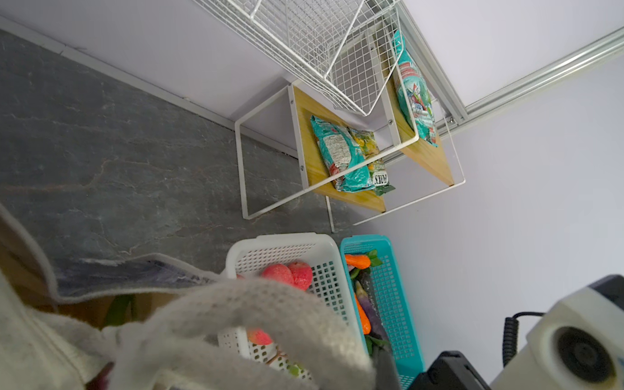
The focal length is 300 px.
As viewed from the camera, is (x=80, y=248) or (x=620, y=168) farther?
(x=620, y=168)

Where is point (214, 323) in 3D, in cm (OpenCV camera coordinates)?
(-2.6, 3.3, 8.6)

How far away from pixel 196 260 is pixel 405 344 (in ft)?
1.85

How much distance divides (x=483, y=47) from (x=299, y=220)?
522mm

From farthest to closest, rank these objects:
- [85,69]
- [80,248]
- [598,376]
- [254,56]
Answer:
[254,56] → [85,69] → [80,248] → [598,376]

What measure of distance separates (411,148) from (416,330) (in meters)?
0.54

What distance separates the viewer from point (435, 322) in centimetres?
76.2

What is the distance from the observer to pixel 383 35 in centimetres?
47.4

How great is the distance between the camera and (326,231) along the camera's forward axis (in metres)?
0.80

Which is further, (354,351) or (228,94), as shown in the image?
(228,94)

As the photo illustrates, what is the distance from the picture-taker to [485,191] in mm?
730

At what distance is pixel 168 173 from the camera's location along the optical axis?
525 millimetres

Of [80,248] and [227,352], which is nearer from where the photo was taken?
[227,352]

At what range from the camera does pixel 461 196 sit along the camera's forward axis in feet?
2.51

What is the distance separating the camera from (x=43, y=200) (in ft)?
1.31

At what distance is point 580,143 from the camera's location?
0.61m

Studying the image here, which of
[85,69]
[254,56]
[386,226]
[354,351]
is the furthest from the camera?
[386,226]

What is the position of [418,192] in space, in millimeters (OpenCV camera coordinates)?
(313, -7, 855)

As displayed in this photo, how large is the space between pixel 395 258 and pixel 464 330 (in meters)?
0.25

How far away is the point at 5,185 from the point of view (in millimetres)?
380

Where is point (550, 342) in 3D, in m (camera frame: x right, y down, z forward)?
(0.093, 0.054, 0.106)

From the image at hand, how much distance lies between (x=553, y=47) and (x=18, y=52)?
2.973 ft

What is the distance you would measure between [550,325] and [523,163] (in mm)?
729
